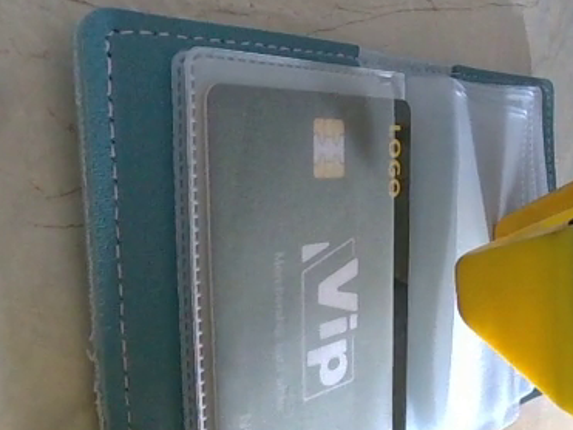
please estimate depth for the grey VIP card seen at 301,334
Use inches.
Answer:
4.4 in
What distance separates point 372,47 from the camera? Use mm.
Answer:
139 mm
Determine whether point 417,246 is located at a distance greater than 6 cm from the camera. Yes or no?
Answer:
yes
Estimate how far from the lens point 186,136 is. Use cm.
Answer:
9.3 cm
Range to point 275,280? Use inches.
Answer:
4.2 in
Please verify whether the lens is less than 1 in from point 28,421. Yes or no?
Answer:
no
